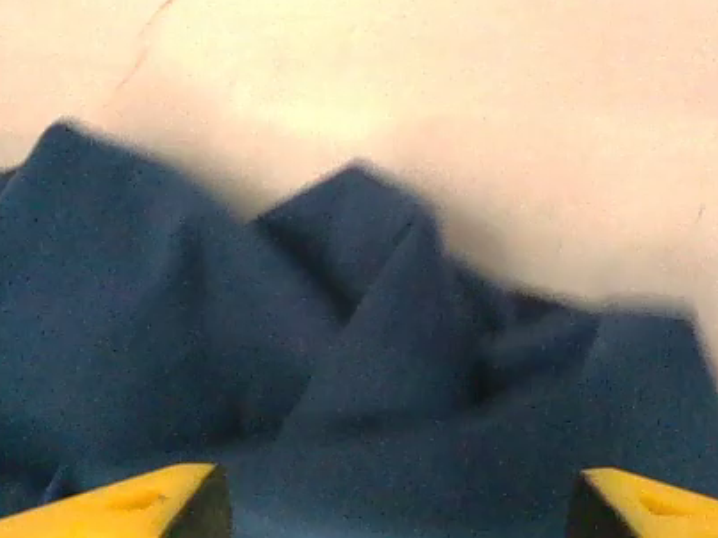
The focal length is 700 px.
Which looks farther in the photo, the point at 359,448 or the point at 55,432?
the point at 55,432

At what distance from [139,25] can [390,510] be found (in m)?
0.179

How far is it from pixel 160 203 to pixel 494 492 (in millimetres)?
111

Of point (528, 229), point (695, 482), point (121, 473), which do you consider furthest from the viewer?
point (528, 229)

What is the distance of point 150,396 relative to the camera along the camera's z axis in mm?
173

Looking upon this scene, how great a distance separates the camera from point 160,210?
181 mm

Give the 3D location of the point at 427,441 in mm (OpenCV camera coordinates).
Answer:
(13, 31, 128)

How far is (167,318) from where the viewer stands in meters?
0.176

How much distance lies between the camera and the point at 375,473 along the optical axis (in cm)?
12.8

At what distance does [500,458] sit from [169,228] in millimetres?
102

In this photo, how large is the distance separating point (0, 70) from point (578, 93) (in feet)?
0.659

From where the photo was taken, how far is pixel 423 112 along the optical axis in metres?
0.192

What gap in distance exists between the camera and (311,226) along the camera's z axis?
0.575 ft

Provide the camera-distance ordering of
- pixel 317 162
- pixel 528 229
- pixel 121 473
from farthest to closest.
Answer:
1. pixel 317 162
2. pixel 528 229
3. pixel 121 473

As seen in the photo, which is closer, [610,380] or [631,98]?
[610,380]

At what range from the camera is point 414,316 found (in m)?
0.140

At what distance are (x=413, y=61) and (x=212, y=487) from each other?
13.9 cm

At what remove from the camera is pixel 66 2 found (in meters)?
0.241

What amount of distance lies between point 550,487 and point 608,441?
13 millimetres

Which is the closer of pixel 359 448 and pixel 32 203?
pixel 359 448

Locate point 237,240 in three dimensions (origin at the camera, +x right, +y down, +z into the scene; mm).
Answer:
(-29, -7, 172)

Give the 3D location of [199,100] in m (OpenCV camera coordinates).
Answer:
(-0.050, -0.053, 0.220)

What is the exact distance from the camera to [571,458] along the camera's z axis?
11.8 centimetres
